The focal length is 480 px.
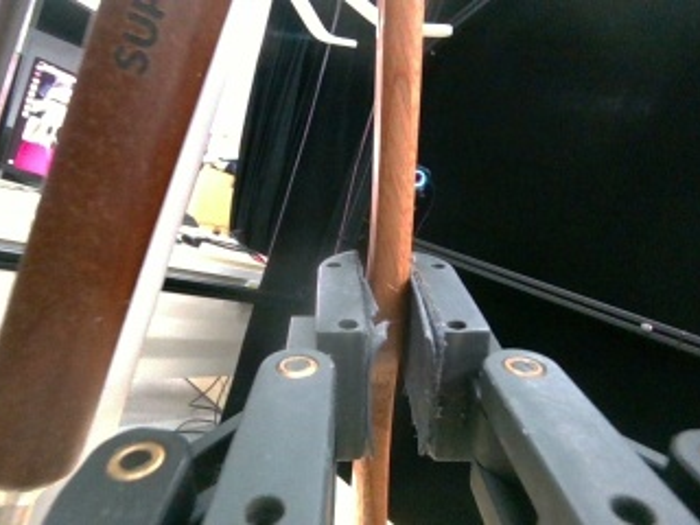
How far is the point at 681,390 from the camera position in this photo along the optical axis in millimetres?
990

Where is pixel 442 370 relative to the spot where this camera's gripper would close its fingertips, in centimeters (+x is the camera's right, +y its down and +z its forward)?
(0.8, 1.1, -3.4)

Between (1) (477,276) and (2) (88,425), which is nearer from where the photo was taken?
(2) (88,425)

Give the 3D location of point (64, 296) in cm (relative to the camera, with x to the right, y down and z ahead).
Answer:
(-4.3, 0.5, 6.9)

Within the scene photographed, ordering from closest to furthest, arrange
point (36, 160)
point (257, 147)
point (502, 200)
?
1. point (502, 200)
2. point (36, 160)
3. point (257, 147)

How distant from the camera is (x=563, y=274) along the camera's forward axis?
1.159 meters

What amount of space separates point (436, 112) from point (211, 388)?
55.72 inches

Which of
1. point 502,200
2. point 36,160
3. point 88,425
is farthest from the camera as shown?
point 36,160

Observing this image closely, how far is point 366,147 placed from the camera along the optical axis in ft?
4.641

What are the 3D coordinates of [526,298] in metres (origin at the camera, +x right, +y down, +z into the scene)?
(0.445, 0.091, 1.211)

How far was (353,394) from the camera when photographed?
81 millimetres

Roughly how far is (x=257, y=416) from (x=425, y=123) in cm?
147.8

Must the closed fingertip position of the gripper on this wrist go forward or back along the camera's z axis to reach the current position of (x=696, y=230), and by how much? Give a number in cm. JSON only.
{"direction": "forward", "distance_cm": 89.3}

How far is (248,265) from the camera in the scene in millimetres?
1709

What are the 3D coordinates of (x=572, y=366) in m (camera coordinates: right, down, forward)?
(0.521, 0.244, 1.126)

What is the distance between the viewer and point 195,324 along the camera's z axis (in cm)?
169.1

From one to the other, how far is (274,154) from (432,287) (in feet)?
6.241

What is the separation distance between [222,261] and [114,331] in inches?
62.83

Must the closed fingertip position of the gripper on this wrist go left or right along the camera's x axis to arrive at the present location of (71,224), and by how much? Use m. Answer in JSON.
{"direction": "left", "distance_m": 0.048}

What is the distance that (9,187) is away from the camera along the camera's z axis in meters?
1.422

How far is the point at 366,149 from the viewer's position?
1.414 m

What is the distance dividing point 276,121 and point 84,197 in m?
1.903

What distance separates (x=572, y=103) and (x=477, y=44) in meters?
0.344

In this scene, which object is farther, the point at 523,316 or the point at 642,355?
the point at 523,316

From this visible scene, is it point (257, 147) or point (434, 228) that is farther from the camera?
point (257, 147)

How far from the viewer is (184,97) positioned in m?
0.072

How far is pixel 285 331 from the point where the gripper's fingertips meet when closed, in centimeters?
136.8
